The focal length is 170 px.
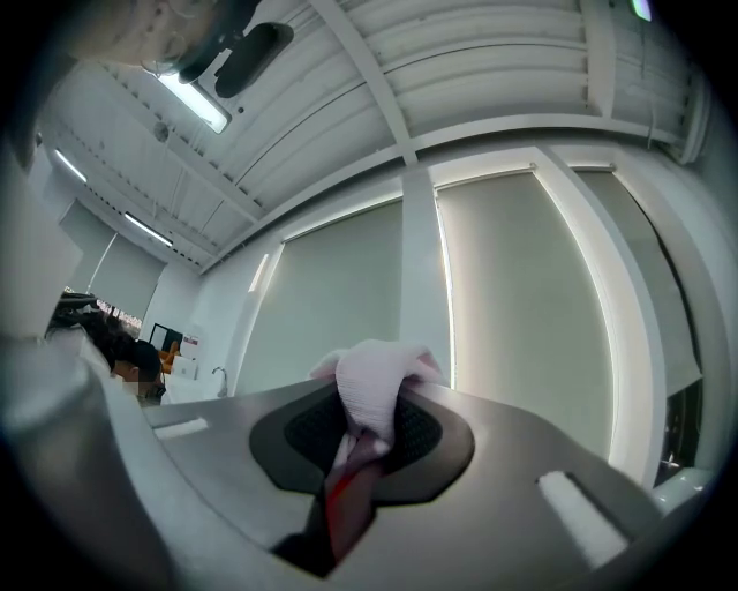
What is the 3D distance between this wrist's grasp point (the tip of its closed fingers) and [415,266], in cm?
74.8

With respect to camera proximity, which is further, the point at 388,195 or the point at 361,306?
the point at 388,195

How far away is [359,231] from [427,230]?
0.579 m

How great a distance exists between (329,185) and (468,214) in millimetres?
1115

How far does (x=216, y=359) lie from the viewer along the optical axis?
134.7cm

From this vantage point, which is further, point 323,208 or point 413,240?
point 323,208

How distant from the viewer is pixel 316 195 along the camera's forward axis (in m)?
1.607

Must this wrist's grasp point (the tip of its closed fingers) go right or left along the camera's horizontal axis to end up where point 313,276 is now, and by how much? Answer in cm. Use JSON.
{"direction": "left", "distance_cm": 37.9}

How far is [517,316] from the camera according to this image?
587 millimetres

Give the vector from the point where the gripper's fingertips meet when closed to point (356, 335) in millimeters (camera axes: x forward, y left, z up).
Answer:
(801, 24, -187)

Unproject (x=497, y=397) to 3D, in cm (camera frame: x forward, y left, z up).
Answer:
(50.8, -52.5, -41.8)

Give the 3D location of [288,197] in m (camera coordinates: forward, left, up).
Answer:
(1.683, 0.807, 1.014)

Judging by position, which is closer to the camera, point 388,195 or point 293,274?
point 388,195

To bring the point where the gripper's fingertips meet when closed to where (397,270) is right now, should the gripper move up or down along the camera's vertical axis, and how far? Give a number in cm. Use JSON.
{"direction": "up", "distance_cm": 16.5}

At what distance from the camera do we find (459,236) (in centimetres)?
87.8

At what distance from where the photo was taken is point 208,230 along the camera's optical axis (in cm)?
231.5

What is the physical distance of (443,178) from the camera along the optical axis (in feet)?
3.373

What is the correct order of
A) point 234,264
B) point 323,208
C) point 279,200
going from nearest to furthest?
1. point 323,208
2. point 279,200
3. point 234,264

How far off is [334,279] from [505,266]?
100.3 centimetres

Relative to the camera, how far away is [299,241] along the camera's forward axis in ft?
5.554

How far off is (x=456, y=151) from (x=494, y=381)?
137.7cm

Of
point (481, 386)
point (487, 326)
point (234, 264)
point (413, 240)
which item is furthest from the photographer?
point (234, 264)

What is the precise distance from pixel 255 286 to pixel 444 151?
1999 millimetres

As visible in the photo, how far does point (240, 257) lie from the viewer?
2.194m

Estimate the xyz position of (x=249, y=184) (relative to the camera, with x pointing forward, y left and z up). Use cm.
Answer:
(152.9, 124.3, 117.2)

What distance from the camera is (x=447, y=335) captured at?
58.4cm

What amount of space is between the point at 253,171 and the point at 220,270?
2.078 meters
